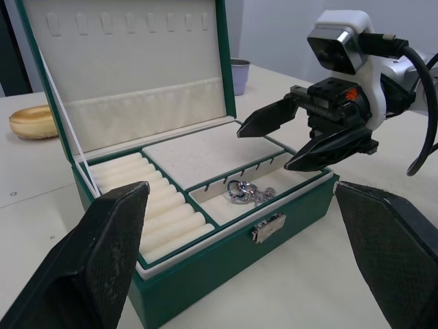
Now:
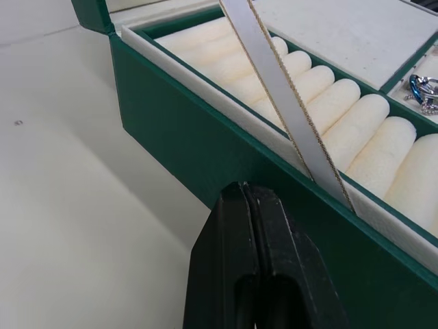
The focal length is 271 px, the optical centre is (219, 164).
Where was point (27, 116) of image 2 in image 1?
[60, 234]
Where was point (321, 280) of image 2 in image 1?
on the gripper
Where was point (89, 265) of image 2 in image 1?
out of view
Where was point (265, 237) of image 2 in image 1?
on the gripper
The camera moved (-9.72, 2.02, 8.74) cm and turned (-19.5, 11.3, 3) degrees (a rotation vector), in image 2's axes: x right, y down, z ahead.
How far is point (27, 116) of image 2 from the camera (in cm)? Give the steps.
In image 1: (60, 234)
Lens distortion: small
Corrected for the turn = (60, 234) rotated by (19.5, -11.3, -3) degrees = (-12, 154)
Disparity in x = -12 − 27 = -39 px
Pixels from centre = -12 − 219 = -231 px
Depth = (focal length × move right − pixels from centre × move ahead) / disparity = (271 × (-9.72) − (-231) × 8.74) / (-39) = (-2634.12 − (-2018.94)) / (-39) = -615.18 / (-39) = 15.8 cm
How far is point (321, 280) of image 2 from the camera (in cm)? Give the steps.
In image 1: it moves with the camera, so can't triangulate
Estimated depth ≈ 5.7 cm
